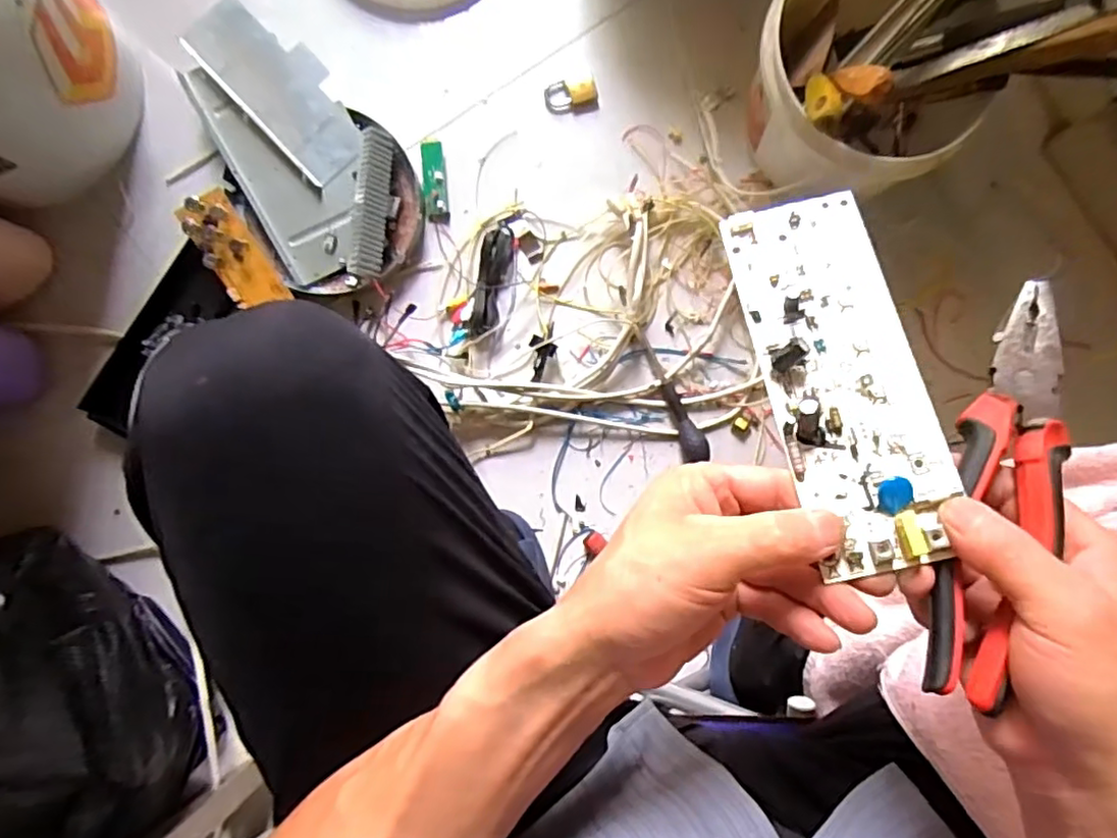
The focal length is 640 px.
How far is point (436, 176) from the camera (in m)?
0.712
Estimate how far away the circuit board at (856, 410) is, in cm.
30.3
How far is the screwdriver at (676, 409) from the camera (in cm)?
73.4
